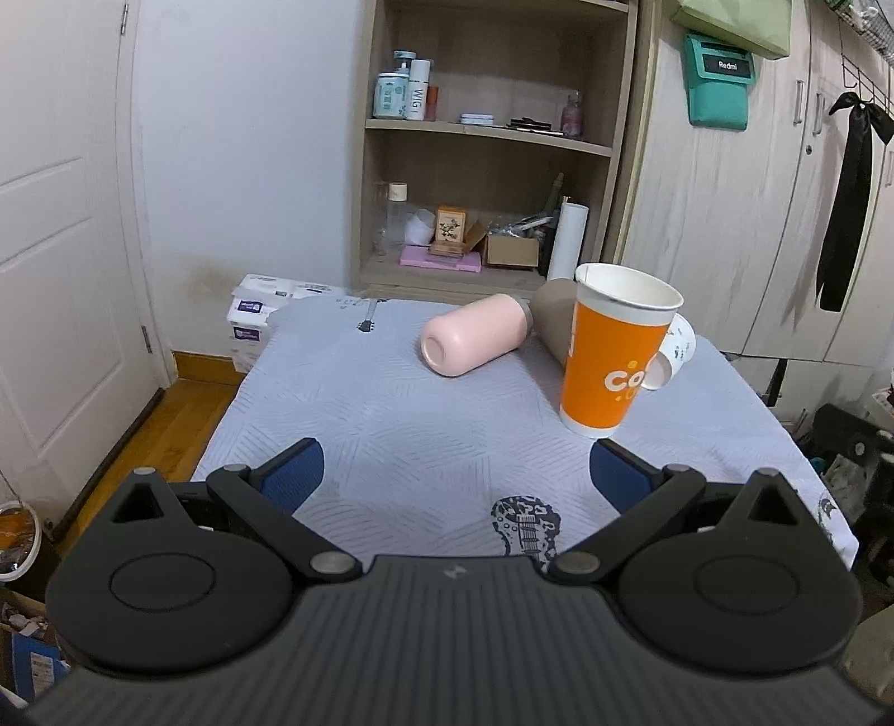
For a 0.1 metres opening, is the pink tumbler at (457,341) narrow enough?

Yes

Between the pink tumbler at (457,341) and the wardrobe at (731,210), which is at greater depth? Answer in a sentence.

The wardrobe is more distant.

Tell me the distance from the viewpoint to the orange cup at (625,308). Measure in m. Answer in a sentence.

That's 0.274 metres.

